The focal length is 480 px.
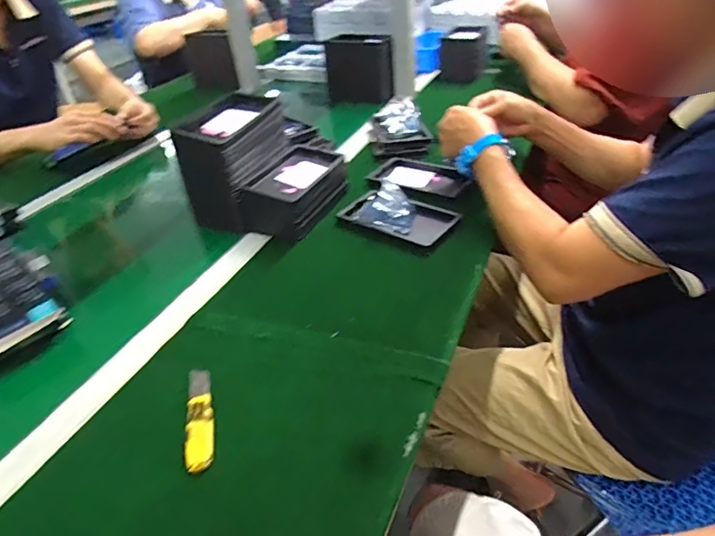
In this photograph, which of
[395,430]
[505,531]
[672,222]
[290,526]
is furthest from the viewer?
[505,531]

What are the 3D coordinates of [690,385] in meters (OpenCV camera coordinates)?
(0.426, 0.151, 0.616)

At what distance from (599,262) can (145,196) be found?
1.351m

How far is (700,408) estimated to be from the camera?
0.622 meters

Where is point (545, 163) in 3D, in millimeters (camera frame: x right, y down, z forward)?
(415, -231, 1060)

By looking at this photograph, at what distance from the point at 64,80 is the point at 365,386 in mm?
1228

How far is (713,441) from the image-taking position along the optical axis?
630 millimetres

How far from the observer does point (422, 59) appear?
45.84 inches

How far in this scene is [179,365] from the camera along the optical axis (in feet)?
1.660

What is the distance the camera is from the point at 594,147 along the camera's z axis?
0.783 meters

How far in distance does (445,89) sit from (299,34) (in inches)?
23.78

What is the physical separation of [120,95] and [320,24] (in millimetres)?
601

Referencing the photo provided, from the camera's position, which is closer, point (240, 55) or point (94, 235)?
point (240, 55)

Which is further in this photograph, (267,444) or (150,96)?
(150,96)

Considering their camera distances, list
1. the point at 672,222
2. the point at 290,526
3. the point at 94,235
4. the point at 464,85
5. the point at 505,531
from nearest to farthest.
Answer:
the point at 290,526
the point at 672,222
the point at 505,531
the point at 464,85
the point at 94,235

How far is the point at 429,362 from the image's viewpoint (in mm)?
475

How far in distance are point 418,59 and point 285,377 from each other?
95.4 cm

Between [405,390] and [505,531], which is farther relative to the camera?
[505,531]

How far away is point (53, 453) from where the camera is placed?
1.458 ft

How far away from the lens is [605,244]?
502 mm

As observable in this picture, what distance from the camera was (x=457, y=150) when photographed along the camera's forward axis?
0.683 metres

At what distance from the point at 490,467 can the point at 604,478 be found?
0.819 feet

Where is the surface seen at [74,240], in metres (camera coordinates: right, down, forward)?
(-0.770, -0.076, 1.310)
